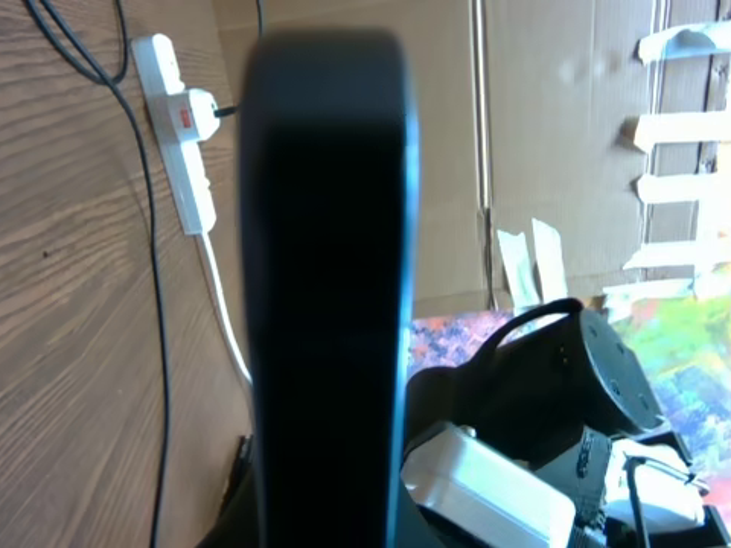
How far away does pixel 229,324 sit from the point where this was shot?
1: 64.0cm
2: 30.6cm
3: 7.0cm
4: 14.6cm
1
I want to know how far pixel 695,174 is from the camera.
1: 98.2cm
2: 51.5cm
1
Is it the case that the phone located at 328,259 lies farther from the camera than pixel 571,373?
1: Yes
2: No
2
